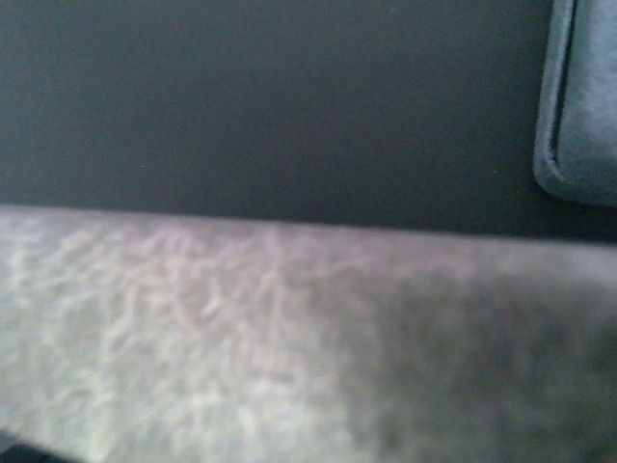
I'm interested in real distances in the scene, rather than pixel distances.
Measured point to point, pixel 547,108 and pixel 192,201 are 10.2 cm apart.
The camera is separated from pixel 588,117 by 6.1 cm.
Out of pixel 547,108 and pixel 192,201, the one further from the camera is pixel 192,201.
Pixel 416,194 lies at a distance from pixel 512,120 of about 2.9 cm.
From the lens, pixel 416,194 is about 10.0 cm away.
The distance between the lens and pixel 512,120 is 9.4 cm.
